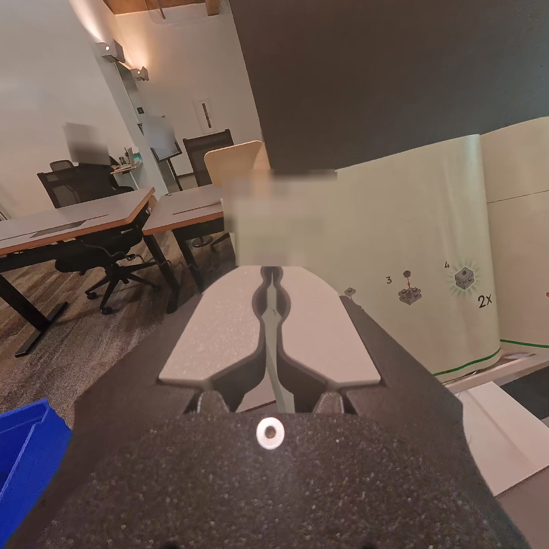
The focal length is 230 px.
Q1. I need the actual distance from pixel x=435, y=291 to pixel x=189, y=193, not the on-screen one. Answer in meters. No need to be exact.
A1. About 1.9 meters.

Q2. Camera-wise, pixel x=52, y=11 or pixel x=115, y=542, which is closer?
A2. Pixel x=115, y=542.

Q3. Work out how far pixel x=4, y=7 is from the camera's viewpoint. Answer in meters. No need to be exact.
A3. About 2.5 meters.

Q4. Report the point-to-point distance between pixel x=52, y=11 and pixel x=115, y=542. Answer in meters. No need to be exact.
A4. About 4.8 meters.

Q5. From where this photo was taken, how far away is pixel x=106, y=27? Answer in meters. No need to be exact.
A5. About 3.5 meters.

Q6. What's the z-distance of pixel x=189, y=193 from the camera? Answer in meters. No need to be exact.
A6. About 1.8 meters.

